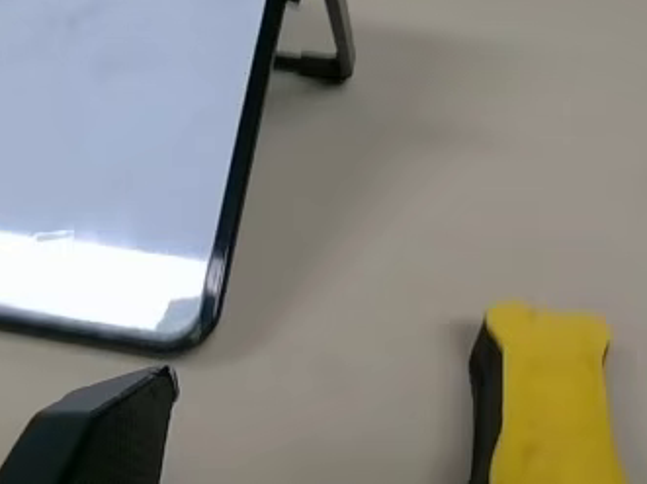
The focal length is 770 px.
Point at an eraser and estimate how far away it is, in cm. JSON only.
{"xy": [548, 453], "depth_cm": 18.8}
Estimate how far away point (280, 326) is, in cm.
22.6
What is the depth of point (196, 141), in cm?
21.5
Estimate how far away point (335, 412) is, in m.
0.209
